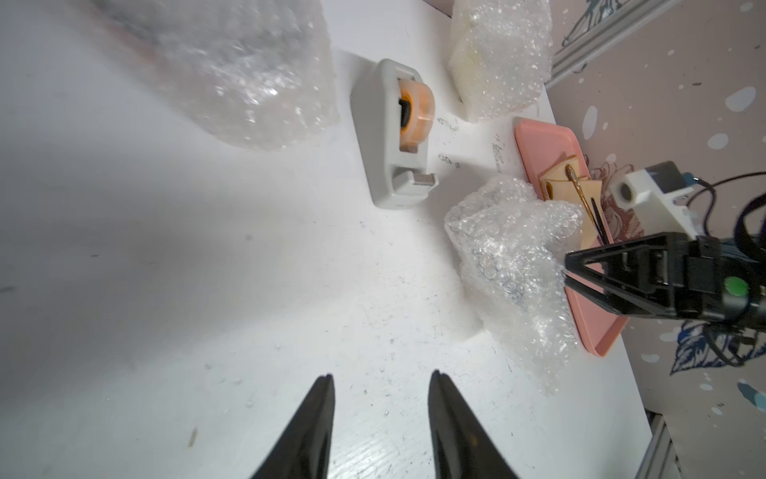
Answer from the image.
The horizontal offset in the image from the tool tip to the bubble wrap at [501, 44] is 142 millimetres right.
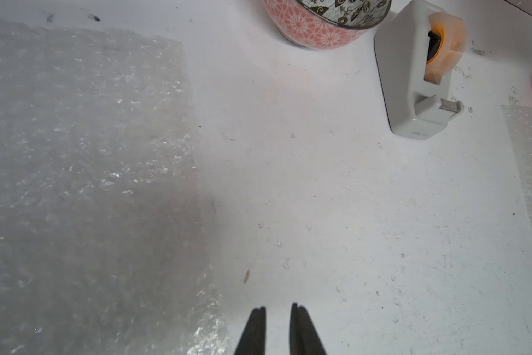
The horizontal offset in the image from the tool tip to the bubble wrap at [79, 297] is 101 millimetres left.
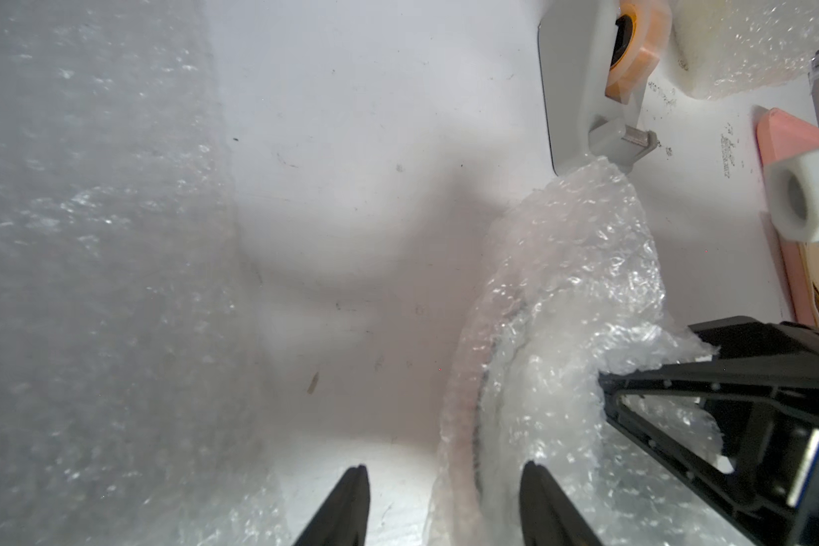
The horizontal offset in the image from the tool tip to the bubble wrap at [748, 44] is 233 millimetres right.
